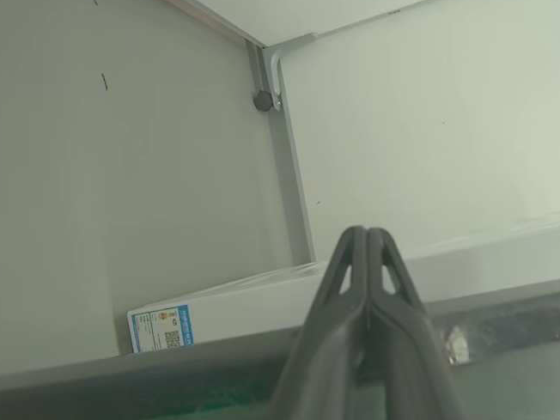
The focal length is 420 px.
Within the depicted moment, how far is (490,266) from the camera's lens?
465mm

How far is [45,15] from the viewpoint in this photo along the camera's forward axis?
664 millimetres

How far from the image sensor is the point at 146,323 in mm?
617

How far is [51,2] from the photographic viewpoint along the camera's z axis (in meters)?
0.675

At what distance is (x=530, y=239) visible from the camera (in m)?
0.450

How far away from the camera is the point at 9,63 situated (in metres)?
0.604
